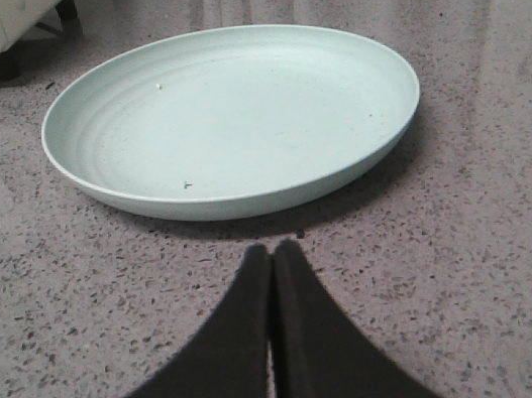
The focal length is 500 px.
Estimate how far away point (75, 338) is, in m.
0.176
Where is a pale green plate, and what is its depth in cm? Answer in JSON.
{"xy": [232, 121], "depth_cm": 29.2}
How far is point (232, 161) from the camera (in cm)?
25.7
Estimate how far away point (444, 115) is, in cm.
28.4
